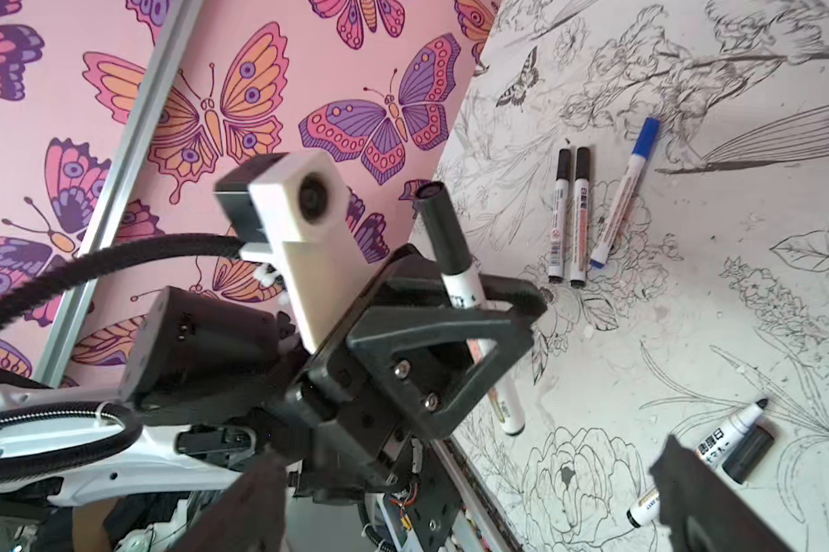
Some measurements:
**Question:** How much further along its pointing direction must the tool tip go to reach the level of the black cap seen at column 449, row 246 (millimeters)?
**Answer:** 88 mm.

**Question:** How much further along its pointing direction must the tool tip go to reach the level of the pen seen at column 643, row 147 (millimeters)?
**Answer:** 334 mm.

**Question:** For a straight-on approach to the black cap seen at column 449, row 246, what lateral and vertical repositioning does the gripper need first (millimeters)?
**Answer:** 6 mm left and 0 mm up.

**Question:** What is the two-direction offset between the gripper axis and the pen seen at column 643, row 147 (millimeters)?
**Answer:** 161 mm right and 47 mm down.

